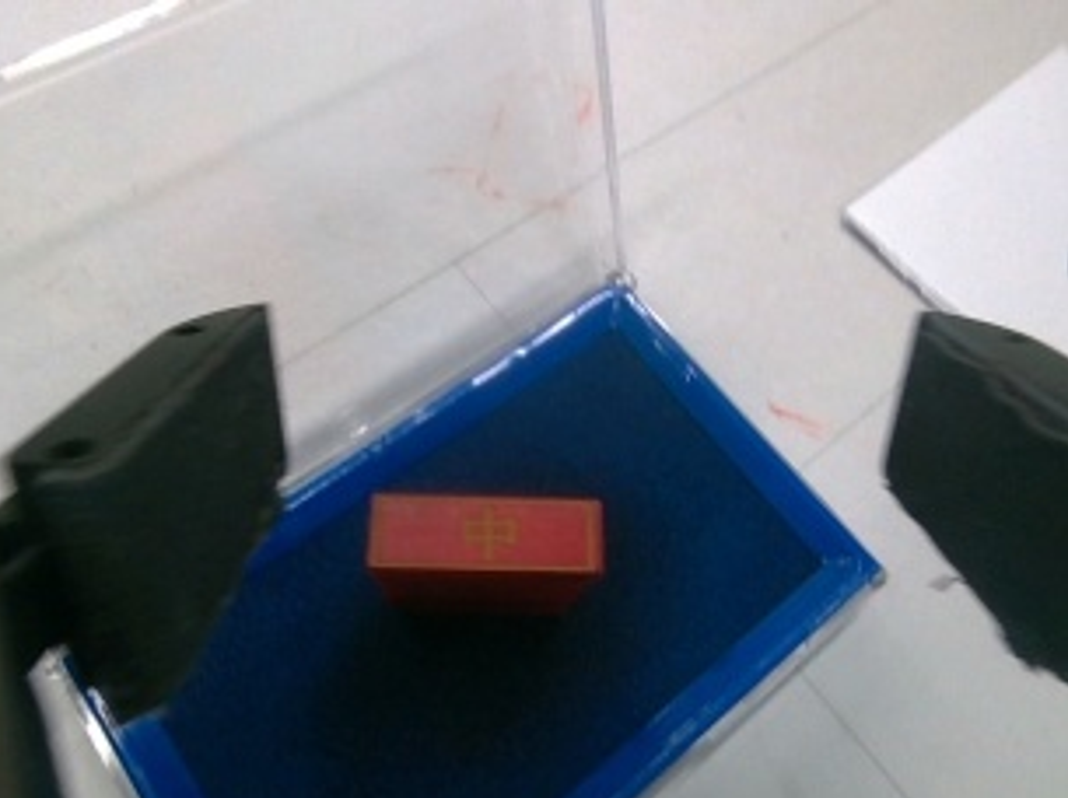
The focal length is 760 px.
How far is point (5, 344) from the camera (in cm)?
17.0
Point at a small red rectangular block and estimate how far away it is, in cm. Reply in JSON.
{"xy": [470, 551], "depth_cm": 11.0}
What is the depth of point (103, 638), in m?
0.068
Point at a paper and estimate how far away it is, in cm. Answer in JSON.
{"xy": [1062, 225], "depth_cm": 20.7}
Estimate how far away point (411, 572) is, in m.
0.112
